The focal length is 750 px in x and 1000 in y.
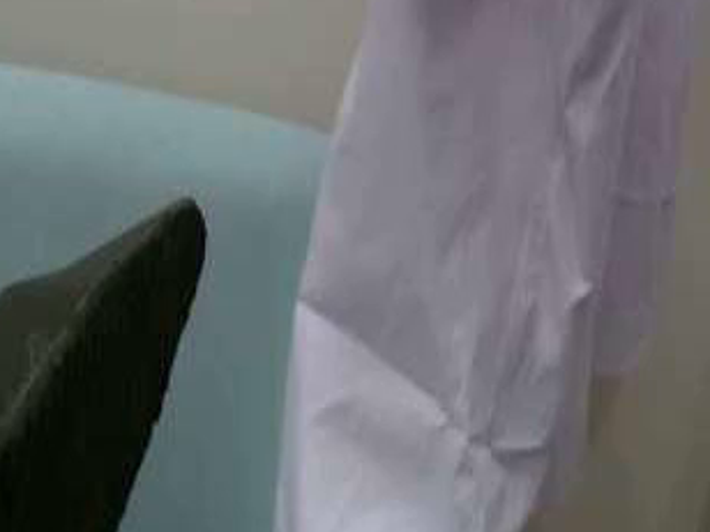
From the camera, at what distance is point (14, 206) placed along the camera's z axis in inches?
25.62

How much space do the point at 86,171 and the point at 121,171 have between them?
2.7 centimetres

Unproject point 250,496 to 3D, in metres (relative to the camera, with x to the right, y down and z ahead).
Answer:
(-0.092, 0.156, 0.700)

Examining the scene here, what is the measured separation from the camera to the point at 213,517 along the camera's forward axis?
2.311 ft

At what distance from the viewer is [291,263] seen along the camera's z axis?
64.8 cm

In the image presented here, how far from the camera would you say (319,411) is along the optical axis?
0.475m

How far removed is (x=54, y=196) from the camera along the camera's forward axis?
0.653 meters

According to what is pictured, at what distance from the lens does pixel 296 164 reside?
663mm

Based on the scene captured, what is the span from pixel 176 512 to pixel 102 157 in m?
0.245

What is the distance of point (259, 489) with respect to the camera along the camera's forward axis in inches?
27.38

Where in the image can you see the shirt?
(515,176)

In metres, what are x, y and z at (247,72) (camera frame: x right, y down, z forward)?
(-0.101, -0.141, 0.739)

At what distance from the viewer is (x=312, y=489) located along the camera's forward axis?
463mm
